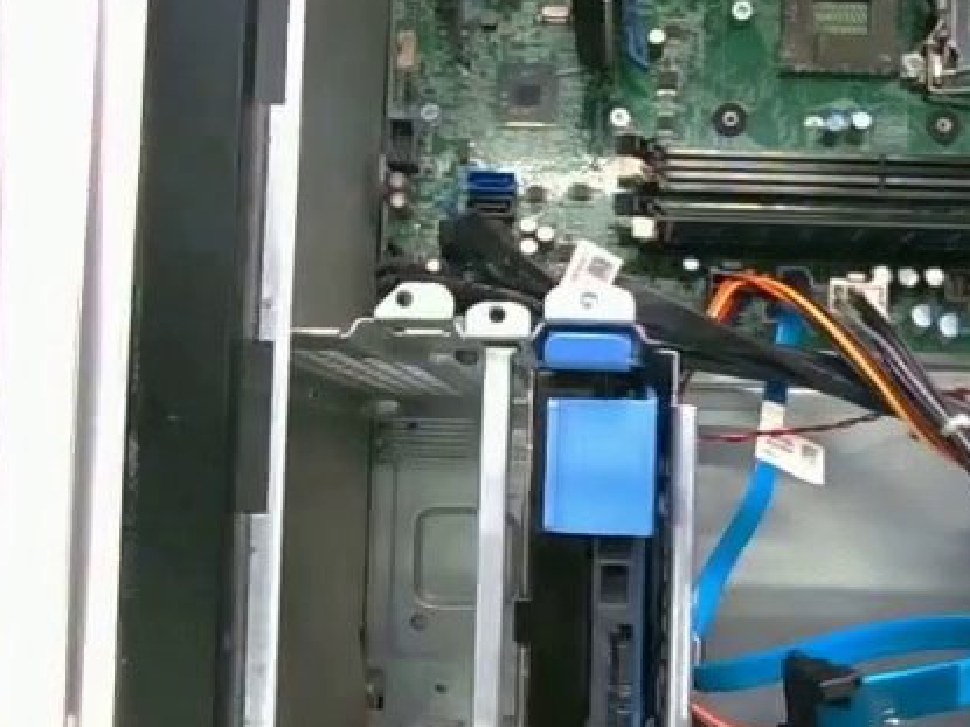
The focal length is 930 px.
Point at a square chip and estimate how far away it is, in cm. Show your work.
Position in the image: (837, 31)
Edge pixels: (784, 17), (898, 17)
Size in pixels = 898 - 784 = 114 px
Real size ~ 4.0 cm
Depth = focal length * real size / size in pixels = 930 * 4.0 / 114 = 32.6 cm
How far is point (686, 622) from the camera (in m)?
0.190
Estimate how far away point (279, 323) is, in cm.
17.1
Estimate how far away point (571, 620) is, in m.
0.183
